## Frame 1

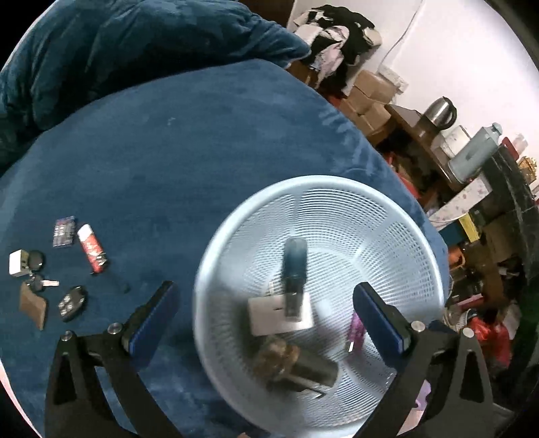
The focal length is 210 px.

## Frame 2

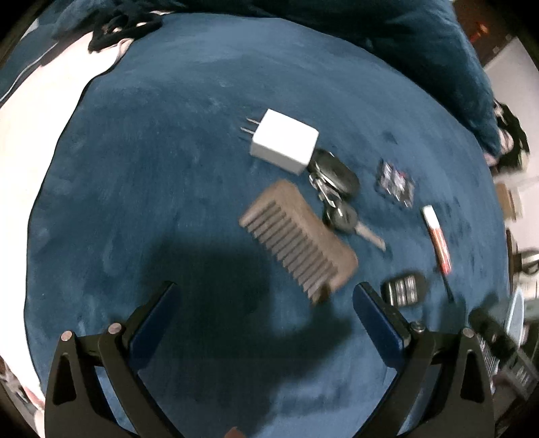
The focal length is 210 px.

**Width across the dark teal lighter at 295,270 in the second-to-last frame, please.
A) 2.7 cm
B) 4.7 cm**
A) 2.7 cm

